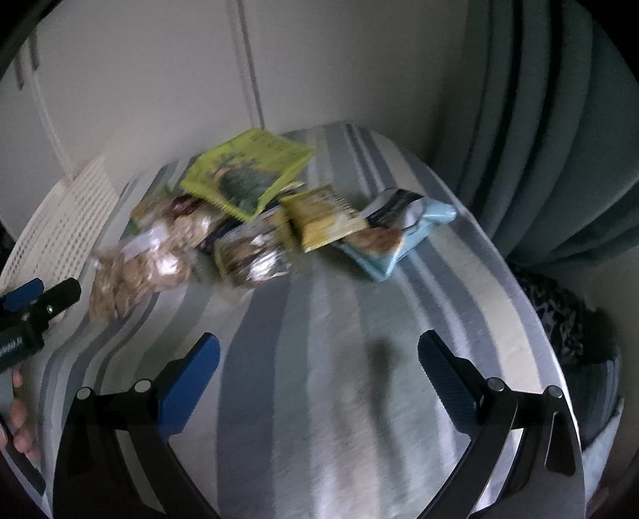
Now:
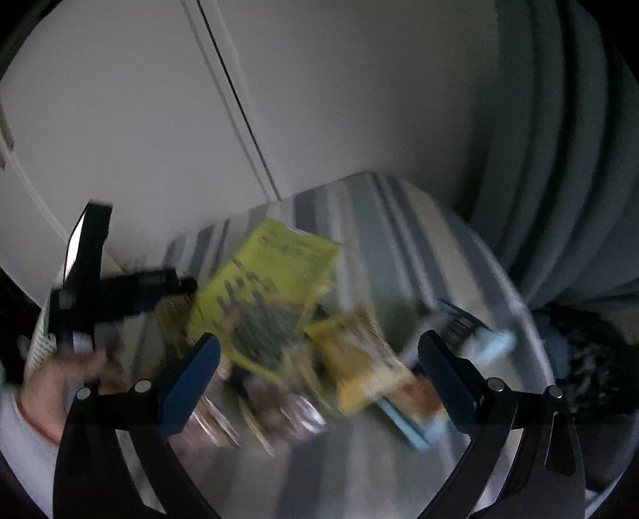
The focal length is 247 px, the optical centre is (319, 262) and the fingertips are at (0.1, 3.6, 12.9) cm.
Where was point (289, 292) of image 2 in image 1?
[270, 166]
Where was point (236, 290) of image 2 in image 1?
[228, 159]
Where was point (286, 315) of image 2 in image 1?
[266, 177]
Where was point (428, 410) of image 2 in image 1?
[382, 249]
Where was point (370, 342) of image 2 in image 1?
[333, 199]
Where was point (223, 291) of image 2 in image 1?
[218, 158]
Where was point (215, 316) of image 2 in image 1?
[209, 170]
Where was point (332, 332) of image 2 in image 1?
[302, 196]
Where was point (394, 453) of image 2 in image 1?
[354, 285]
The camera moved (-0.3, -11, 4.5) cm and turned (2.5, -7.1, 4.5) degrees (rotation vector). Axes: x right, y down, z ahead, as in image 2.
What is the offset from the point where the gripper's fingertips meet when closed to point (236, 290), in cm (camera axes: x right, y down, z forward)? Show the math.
In image 1: (228, 159)
Lens distortion: too large to triangulate
Depth: about 19.0 cm
Right of the camera: about -6.7 cm
Down from the camera: about 2.2 cm
Offset = (right, down, depth) - fingertips = (-6.7, 2.2, 19.0) - (0.1, 3.6, 12.9) = (-6.8, -1.4, 6.1) cm
Between the fingers? no
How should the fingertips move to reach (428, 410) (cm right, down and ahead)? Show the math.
In image 1: (382, 249)
Lens distortion: too large to triangulate
Depth: about 13.6 cm
Right of the camera: about 7.5 cm
Down from the camera: about 10.2 cm
Offset = (right, down, depth) - fingertips = (7.5, 10.2, 13.6) - (0.1, 3.6, 12.9) = (7.4, 6.6, 0.7) cm
Between the fingers? no
